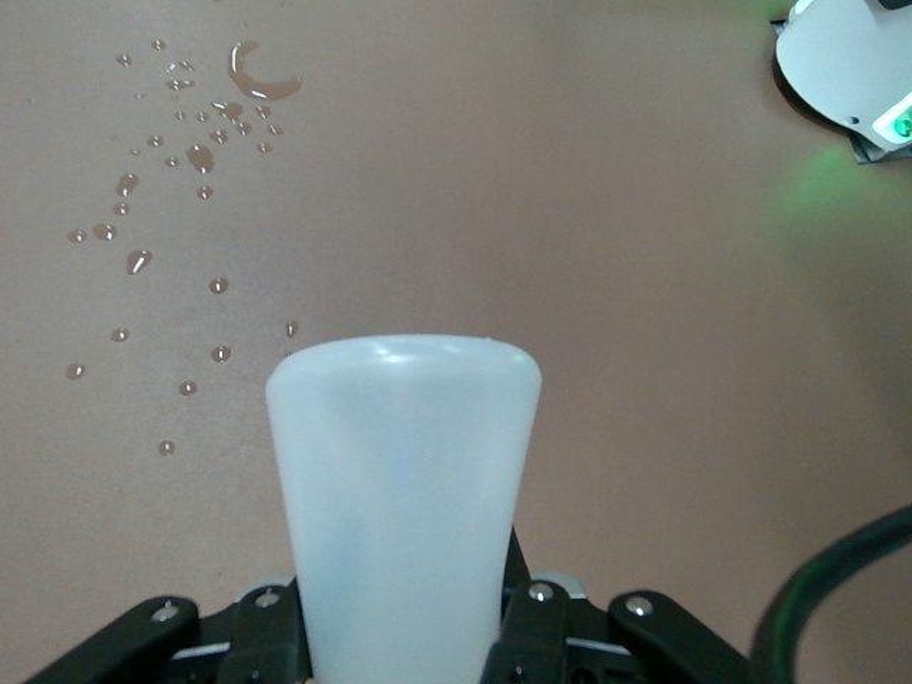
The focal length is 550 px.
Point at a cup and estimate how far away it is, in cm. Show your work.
Location: (401, 431)
Edges: (287, 509), (513, 509)
Size in the image = 513 − 287 = 226 px
Actual size ≈ 5.4 cm
Depth = focal length × actual size / size in the image = 550 × 5.4 / 226 = 13.1 cm
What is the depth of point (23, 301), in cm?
31.4
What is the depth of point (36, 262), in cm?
32.4
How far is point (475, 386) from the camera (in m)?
0.127
